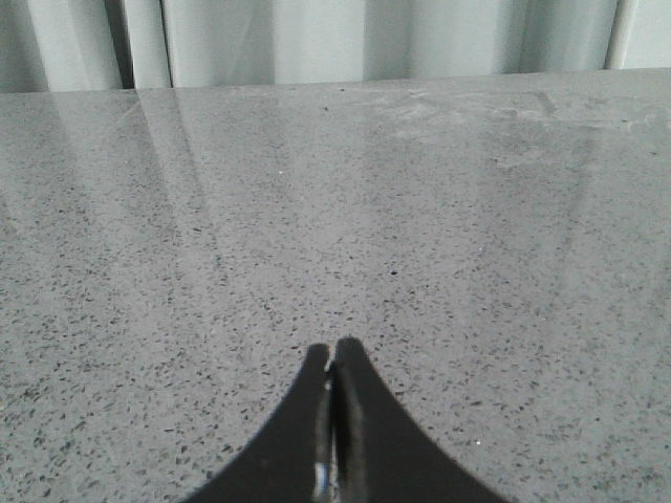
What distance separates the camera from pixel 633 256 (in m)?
0.275

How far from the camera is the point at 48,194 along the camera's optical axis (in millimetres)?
366

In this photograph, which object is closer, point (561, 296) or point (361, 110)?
point (561, 296)

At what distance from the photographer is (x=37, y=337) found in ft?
0.762

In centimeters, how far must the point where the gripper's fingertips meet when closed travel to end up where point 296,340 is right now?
11.1

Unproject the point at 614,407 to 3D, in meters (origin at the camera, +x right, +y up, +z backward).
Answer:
(0.103, -0.061, -0.189)

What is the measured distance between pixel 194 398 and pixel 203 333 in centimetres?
3.8

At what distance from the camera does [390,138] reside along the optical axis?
445 mm

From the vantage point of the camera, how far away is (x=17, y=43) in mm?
630

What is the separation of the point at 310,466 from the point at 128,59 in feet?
2.142

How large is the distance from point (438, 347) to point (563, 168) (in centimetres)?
22.5

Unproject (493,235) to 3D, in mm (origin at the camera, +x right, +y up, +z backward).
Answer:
(93, 2, -298)

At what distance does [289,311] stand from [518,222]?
0.504 feet

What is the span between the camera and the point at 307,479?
0.065 metres

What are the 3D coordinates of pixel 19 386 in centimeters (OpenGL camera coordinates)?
(-12.4, -5.8, -20.7)

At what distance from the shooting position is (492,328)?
228mm

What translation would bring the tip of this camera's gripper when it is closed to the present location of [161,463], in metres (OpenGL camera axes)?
(-0.060, -0.043, -0.058)

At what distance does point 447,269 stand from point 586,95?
1.215ft

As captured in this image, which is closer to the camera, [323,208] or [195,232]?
[195,232]

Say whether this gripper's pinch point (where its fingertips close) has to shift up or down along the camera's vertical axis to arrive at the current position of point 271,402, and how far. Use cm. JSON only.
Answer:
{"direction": "down", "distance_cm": 3.0}

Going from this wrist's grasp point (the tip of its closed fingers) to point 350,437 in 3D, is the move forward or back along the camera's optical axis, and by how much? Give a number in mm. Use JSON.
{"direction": "back", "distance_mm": 35}

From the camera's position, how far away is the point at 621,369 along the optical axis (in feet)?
0.673

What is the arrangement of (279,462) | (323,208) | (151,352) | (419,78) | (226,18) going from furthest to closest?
(419,78) > (226,18) > (323,208) > (151,352) > (279,462)

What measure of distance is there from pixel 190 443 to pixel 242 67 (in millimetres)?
537

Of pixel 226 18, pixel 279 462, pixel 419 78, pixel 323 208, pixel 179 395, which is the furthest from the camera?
pixel 419 78

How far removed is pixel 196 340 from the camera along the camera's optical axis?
228 mm

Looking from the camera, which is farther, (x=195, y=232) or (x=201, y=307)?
(x=195, y=232)
